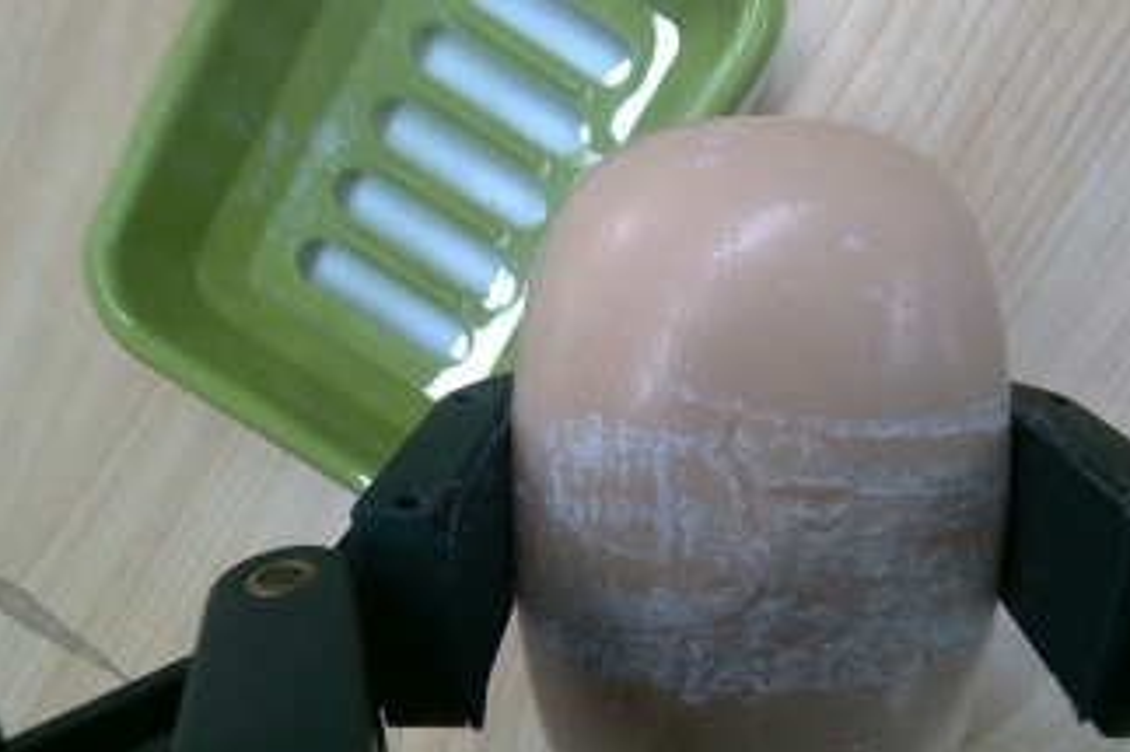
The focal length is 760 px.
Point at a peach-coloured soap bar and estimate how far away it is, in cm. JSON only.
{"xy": [760, 410], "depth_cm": 6.6}
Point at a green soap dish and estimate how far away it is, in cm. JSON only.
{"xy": [369, 134], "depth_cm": 16.0}
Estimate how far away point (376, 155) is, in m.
0.161
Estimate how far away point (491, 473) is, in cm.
7.6
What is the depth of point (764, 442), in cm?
6.7
